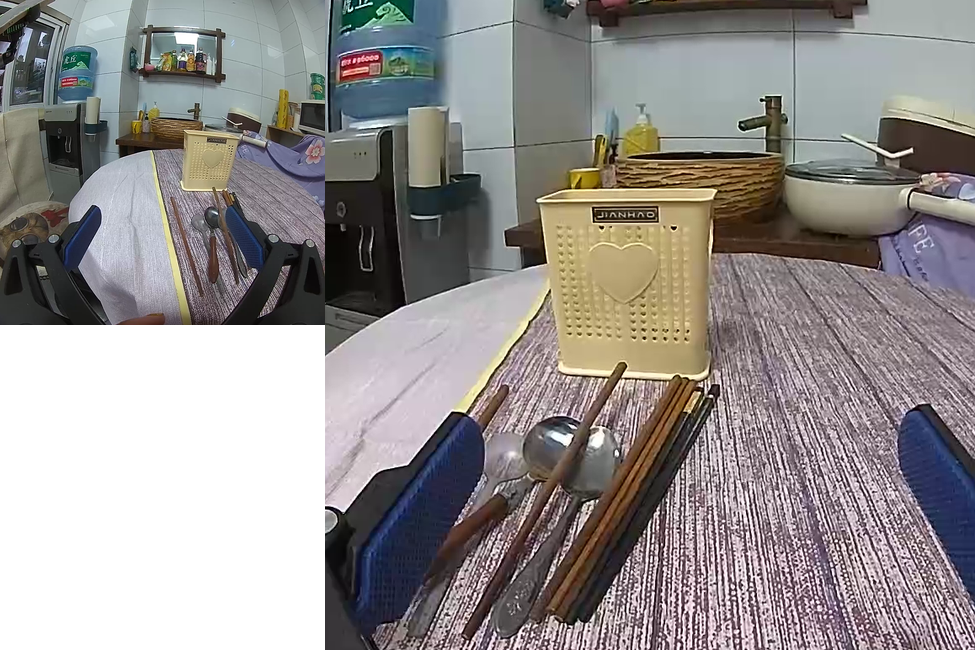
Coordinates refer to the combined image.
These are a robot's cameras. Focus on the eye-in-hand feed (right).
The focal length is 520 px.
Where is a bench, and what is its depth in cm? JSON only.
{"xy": [821, 456], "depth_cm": 31.9}
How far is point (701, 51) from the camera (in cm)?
135.1
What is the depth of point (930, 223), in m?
0.886
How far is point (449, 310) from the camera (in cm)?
59.0
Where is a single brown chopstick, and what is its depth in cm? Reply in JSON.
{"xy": [543, 497], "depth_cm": 26.4}
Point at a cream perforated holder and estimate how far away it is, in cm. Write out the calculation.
Position in the image: (628, 279)
Opposite edges: (550, 283), (708, 283)
Apparent size = 708 - 550 = 158 px
Real size ≈ 13.1 cm
Distance from the camera = focal length × real size / apparent size = 520 × 13.1 / 158 = 43.1 cm
